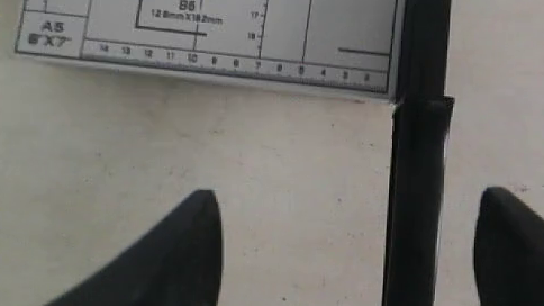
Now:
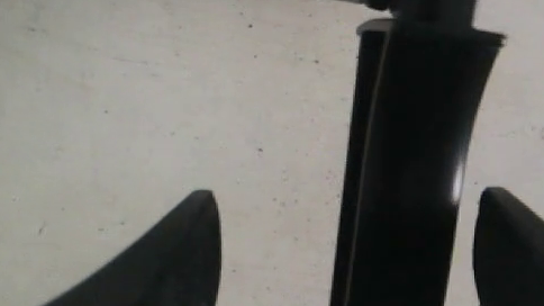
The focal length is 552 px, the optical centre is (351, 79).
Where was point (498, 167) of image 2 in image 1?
hidden
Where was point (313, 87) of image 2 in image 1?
[369, 160]
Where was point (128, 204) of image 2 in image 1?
[261, 236]
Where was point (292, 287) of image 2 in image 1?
[361, 296]
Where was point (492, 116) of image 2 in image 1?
[481, 176]
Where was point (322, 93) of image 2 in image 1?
[375, 164]
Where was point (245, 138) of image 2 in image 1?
[330, 193]
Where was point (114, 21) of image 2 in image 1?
[259, 126]
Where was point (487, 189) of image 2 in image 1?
on the gripper
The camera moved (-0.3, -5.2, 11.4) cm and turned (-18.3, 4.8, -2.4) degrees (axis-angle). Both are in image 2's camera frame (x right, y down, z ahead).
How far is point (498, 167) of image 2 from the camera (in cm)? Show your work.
In image 1: hidden, so can't triangulate
Depth ≈ 17.7 cm
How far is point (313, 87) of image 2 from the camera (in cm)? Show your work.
In image 1: (369, 160)
Lens distortion: small
Corrected for the turn = (369, 160) rotated by (18.3, -4.8, 2.4) degrees = (323, -18)
Disparity in y = -18 − 87 = -105 px
Pixels from centre = -18 − 79 = -97 px
Depth = (focal length × move down − pixels from centre × move ahead) / disparity = (552 × (-5.2) − (-97) × 11.4) / (-105) = (-2870.4 − (-1105.8)) / (-105) = -1764.6 / (-105) = 16.8 cm
